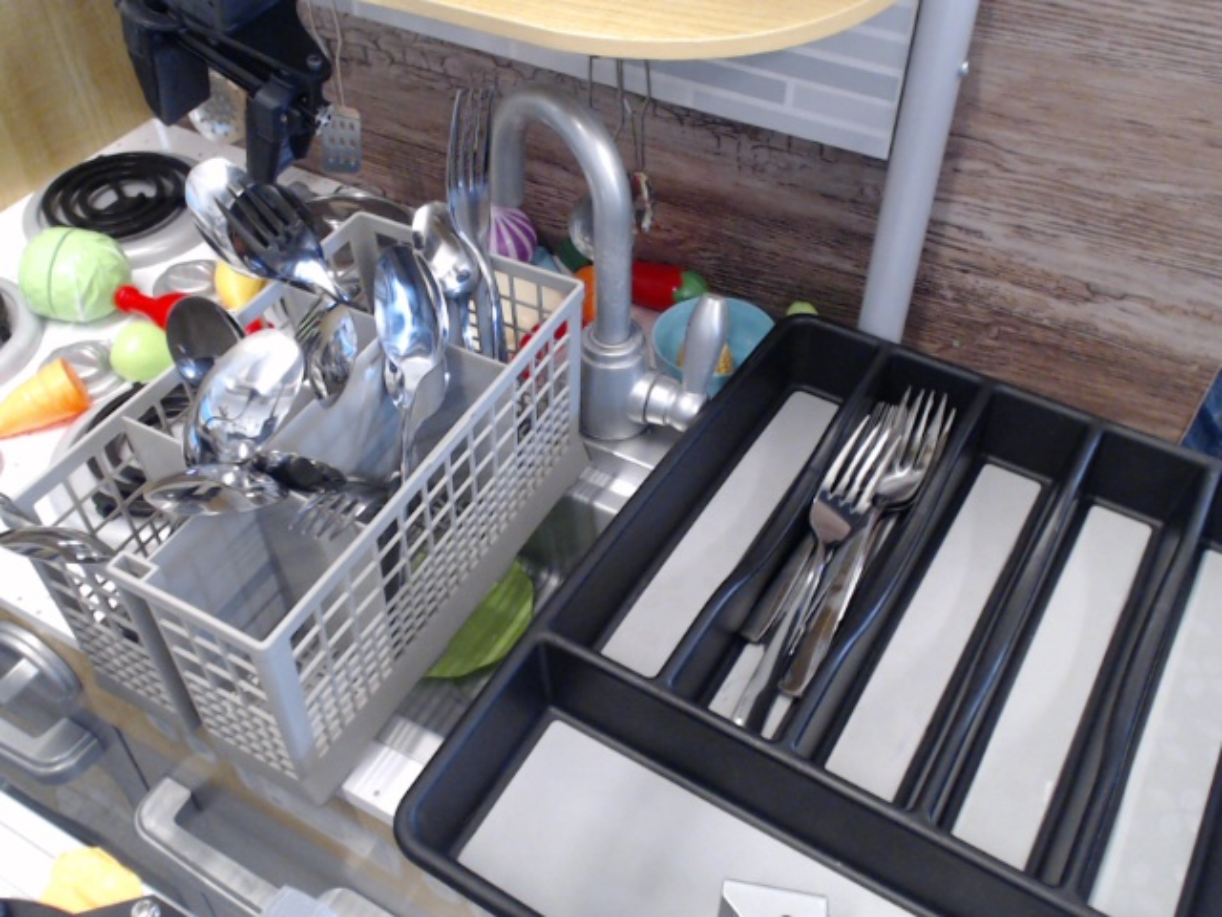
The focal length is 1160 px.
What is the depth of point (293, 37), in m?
0.434
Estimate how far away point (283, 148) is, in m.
0.473
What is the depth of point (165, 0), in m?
0.432
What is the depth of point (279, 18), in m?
0.438
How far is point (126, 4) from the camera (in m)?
0.446
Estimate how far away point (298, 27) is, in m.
0.437
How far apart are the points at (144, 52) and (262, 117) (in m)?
0.060
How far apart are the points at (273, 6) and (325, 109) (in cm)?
4.3
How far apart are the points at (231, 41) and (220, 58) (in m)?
0.023
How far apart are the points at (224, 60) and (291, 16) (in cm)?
3.2
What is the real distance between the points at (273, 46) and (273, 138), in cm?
3.5
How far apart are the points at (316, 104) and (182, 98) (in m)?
0.084
